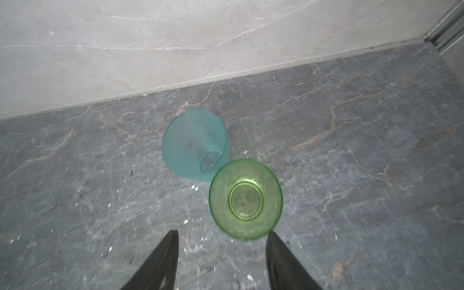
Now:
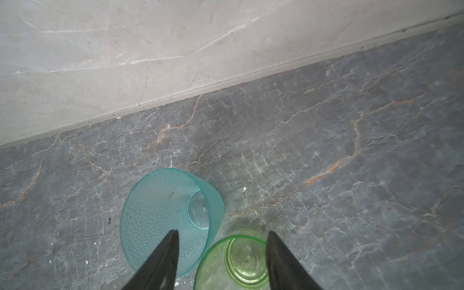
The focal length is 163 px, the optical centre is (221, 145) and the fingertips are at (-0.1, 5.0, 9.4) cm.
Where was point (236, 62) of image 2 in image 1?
[245, 58]
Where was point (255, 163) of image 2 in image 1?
[255, 133]
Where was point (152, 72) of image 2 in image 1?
[179, 59]
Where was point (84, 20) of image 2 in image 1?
[142, 11]
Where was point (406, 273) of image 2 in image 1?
[363, 214]
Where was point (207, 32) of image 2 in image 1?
[226, 31]
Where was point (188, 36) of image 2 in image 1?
[212, 33]
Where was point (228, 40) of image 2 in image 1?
[241, 39]
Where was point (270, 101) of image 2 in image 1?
[269, 89]
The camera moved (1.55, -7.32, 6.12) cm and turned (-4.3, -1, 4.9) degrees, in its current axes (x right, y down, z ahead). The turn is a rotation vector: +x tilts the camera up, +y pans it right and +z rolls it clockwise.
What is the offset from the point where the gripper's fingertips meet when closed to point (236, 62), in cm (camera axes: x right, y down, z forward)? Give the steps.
In image 1: (245, 58)
Lens distortion: small, but non-square pixels can throw off triangulation
Estimated depth ≈ 26.5 cm
Right of the camera ≈ 2.5 cm
Down from the camera ≈ -12.7 cm
Offset = (right, down, depth) - fingertips = (2.5, -12.7, 26.5) - (-0.1, 5.0, 9.4) = (2.6, -17.7, 17.1) cm
Between the fingers? no
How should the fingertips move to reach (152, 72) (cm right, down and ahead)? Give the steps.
In image 1: (179, 59)
Lens distortion: small, but non-square pixels can throw off triangulation
Estimated depth ≈ 25.9 cm
Right of the camera ≈ -11.0 cm
Down from the camera ≈ -10.8 cm
Offset = (right, down, depth) - fingertips = (-11.0, -10.8, 25.9) - (-0.1, 5.0, 9.4) = (-10.9, -15.8, 16.5) cm
Between the fingers? no
